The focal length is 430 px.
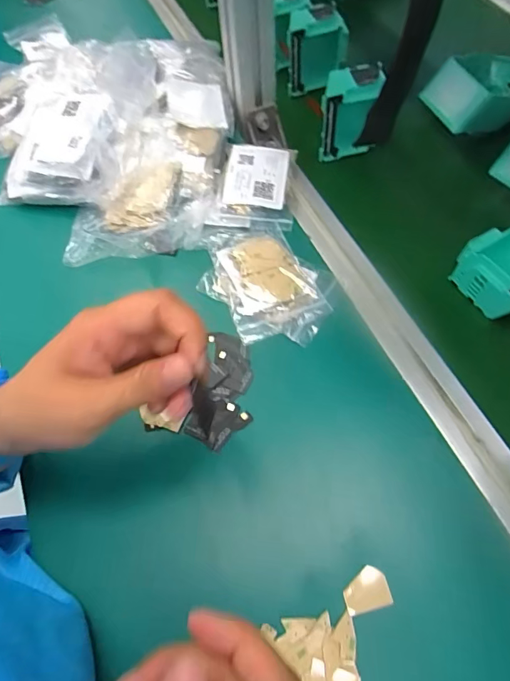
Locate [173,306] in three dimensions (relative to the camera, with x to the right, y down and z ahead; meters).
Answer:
(-0.040, -0.017, 0.218)

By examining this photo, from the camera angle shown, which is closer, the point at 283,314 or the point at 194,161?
the point at 283,314

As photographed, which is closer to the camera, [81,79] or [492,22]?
[81,79]

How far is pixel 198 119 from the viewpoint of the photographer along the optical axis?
0.465 m

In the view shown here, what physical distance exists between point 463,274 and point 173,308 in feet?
0.901

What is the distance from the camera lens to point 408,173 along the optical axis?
472 mm

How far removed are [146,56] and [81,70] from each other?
0.076m

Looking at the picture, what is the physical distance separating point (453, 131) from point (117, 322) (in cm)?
44.0

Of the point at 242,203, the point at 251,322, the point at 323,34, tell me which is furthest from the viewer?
the point at 323,34

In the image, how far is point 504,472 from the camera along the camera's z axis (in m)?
0.299

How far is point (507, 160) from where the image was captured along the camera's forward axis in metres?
0.419

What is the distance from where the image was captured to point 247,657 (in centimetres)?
15.5

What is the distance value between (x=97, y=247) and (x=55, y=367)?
0.241 m

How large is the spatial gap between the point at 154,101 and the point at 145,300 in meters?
0.361

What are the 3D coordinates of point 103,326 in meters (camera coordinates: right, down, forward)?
(-0.076, -0.007, 0.220)

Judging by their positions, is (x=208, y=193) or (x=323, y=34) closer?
(x=208, y=193)

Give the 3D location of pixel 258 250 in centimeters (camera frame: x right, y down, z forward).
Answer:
(0.3, -7.9, 38.7)

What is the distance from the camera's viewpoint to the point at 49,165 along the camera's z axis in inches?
17.50

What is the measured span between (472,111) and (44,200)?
1.485 feet

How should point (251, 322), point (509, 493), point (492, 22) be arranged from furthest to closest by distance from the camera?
point (492, 22), point (251, 322), point (509, 493)

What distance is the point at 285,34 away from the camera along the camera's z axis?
510 mm

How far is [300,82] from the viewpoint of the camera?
21.87 inches

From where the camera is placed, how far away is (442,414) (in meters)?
0.326
